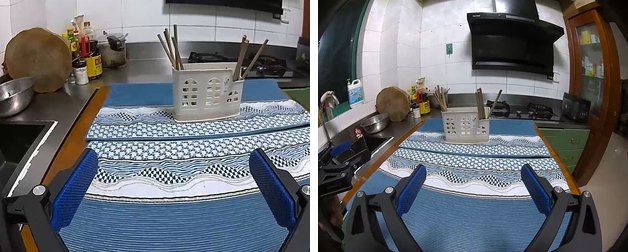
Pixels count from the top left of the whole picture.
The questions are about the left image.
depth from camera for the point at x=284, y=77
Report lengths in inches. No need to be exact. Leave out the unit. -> 35
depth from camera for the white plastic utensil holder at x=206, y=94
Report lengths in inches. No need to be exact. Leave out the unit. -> 18
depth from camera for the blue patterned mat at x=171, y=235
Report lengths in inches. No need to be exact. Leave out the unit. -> 10
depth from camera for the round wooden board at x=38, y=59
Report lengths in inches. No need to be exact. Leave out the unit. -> 27
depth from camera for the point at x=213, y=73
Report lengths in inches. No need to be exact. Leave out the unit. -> 17
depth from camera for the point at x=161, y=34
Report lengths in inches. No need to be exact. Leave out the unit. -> 46
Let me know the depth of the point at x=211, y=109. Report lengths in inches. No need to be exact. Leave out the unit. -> 19
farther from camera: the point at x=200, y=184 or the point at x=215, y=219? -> point at x=200, y=184
